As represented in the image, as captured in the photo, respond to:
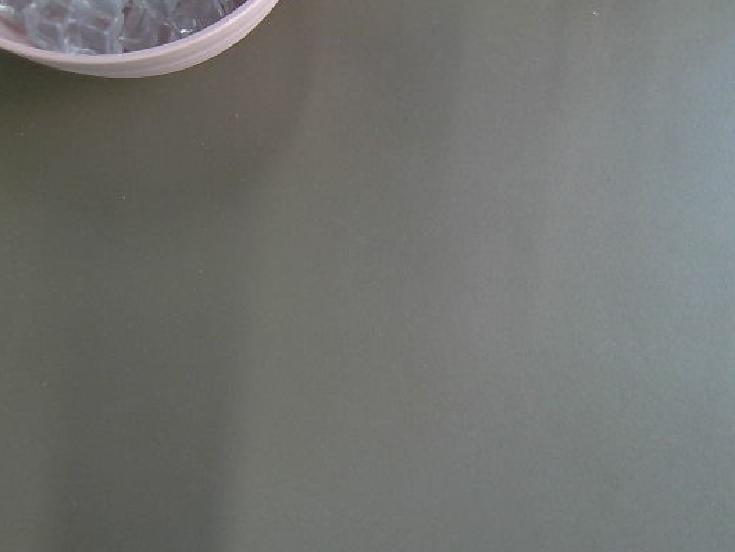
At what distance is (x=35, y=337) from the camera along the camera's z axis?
1.100ft

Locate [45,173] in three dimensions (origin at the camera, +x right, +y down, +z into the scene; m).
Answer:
(-0.174, -0.055, 0.339)

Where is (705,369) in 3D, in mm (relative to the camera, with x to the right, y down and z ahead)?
(189, 52, 368)

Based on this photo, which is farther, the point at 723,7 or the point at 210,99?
the point at 723,7

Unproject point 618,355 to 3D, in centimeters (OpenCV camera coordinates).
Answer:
(13.9, 4.4, 36.4)

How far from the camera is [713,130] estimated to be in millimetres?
373

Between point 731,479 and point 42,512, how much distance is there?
0.38 meters

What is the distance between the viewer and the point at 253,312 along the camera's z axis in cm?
34.6

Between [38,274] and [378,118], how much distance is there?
203mm

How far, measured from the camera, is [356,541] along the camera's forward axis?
1.139ft

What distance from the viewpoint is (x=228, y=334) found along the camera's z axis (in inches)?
13.58

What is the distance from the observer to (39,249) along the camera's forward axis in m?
0.34

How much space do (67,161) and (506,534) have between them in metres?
0.31

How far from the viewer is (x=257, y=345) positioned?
34.6cm

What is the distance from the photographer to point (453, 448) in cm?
35.4

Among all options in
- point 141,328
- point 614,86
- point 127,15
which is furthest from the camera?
point 614,86

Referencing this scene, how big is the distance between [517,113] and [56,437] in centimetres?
30.7

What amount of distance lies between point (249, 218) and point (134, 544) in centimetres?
18.3

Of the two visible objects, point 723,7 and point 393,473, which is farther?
point 723,7

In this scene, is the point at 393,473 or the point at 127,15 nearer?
the point at 127,15

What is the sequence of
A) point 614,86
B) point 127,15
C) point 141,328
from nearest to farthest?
point 127,15
point 141,328
point 614,86

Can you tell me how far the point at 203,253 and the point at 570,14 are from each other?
0.25m

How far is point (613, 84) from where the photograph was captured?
1.210 ft
